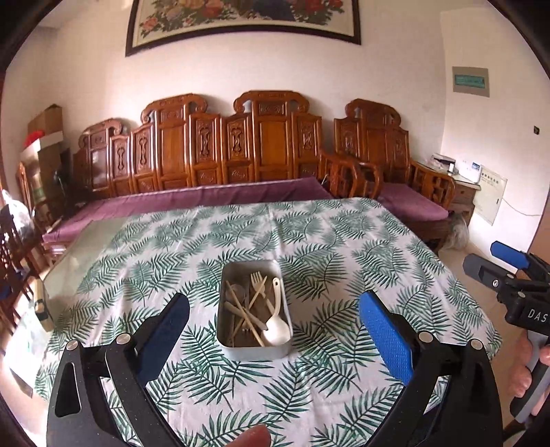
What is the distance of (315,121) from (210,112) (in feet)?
2.418

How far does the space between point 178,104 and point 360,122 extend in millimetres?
1323

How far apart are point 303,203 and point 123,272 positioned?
2.245ft

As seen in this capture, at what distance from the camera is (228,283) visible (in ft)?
1.424

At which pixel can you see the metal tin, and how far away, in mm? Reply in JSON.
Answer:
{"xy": [255, 309], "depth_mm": 403}

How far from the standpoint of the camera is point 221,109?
1.247 metres

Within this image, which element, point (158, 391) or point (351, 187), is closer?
point (158, 391)

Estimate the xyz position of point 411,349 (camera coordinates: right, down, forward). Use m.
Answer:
(0.054, 0.046, 0.061)

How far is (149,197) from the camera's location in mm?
1218

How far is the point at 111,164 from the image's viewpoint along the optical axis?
1214 millimetres

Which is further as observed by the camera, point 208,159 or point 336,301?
point 208,159

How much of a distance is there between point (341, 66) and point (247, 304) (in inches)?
65.79

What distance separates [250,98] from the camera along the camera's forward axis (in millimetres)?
1207

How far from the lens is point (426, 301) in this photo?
39.3 centimetres

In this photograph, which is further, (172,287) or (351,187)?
(351,187)

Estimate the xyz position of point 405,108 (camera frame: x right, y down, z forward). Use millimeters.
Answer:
(1120, -1077, 1313)

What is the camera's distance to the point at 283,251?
1.873ft

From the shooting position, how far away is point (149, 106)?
1115 mm
